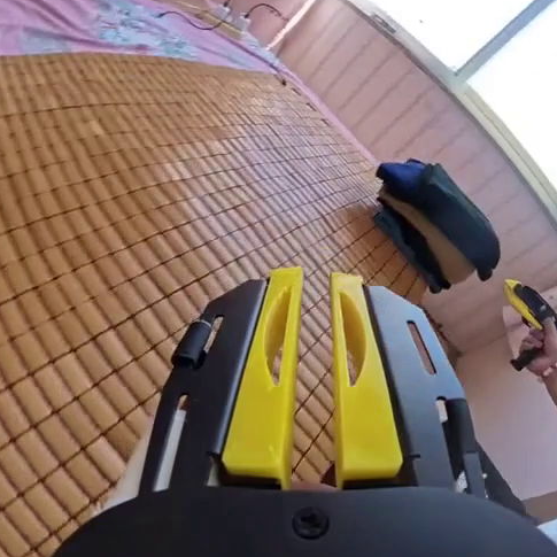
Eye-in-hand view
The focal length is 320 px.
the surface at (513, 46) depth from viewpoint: 110.2 cm
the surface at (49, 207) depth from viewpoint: 35.2 cm
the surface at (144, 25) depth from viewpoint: 73.4 cm
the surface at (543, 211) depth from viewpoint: 124.4 cm
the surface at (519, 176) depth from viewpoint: 124.5 cm
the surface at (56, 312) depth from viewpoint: 30.0 cm
